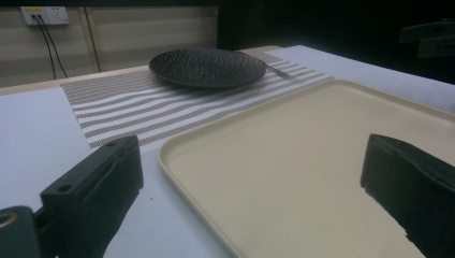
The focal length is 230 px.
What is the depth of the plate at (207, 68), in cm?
40.2
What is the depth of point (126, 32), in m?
1.401
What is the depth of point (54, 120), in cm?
27.7
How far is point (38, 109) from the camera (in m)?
0.297
